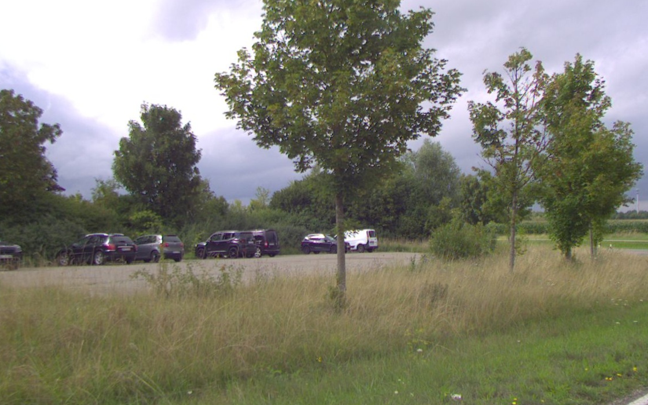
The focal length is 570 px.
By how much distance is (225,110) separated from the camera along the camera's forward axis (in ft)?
33.1

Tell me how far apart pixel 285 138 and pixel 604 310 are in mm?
7185

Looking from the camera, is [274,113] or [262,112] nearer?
[274,113]

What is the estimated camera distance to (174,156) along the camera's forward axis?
42.2 meters

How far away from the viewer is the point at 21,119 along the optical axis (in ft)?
99.4

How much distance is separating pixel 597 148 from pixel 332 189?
13.6 metres

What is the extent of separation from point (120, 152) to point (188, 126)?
5.48 meters

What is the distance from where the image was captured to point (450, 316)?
9418 millimetres

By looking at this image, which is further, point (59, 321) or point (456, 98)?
point (456, 98)

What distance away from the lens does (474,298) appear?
11.0 metres

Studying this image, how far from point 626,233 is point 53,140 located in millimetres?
68498

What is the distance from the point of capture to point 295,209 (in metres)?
55.8

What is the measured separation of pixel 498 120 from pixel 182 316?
11600mm

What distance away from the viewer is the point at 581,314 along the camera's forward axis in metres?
11.0

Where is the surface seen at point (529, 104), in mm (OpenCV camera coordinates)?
(5858, -2703, 16757)

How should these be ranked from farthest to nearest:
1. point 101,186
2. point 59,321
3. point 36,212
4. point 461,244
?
point 101,186, point 36,212, point 461,244, point 59,321

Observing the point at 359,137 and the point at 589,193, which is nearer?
the point at 359,137

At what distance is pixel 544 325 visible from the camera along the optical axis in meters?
9.78

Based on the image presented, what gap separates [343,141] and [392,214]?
147 ft

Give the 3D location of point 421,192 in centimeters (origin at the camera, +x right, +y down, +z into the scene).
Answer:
(947, -91, 5648)

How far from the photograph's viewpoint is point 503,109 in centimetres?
1657

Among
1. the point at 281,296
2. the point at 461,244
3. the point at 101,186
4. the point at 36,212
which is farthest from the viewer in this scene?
the point at 101,186

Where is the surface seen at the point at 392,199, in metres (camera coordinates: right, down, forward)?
(6.66, -0.24, 56.36)
